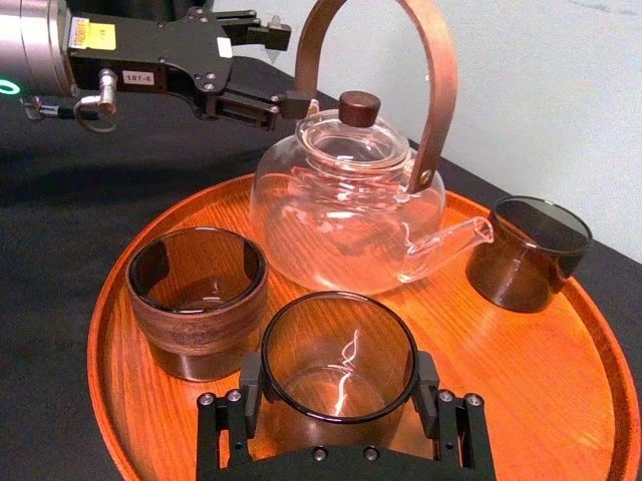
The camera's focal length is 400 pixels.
Point (587, 140) and point (133, 443): which of them is farther from the lens? Tell me briefly. My answer is point (587, 140).
which is deeper point (412, 367) or point (114, 173)
Tell me briefly. Point (114, 173) is deeper.
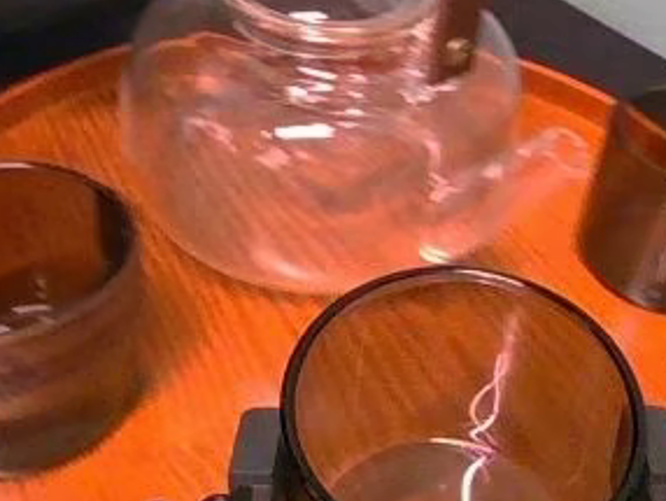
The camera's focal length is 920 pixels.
Point (68, 150) and point (529, 374): which of them is farther from the lens? Tell me briefly. My answer is point (68, 150).
which is deeper point (604, 362) or point (57, 315)
Tell me briefly. Point (57, 315) is deeper.
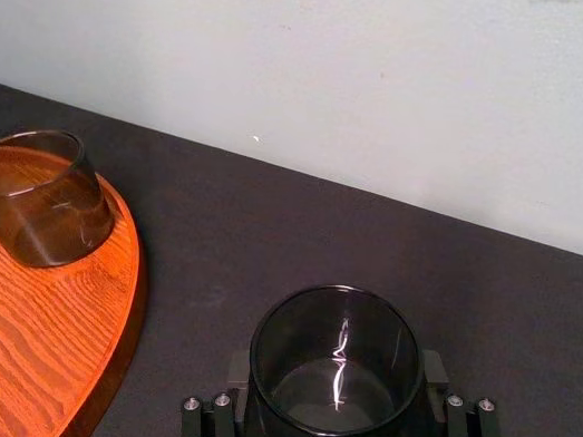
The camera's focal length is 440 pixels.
Point (67, 217) and point (184, 0): which of them is farther from the lens? Tell me briefly. My answer is point (184, 0).
which is deeper point (479, 297) or point (434, 141)
Tell me briefly. Point (434, 141) is deeper.
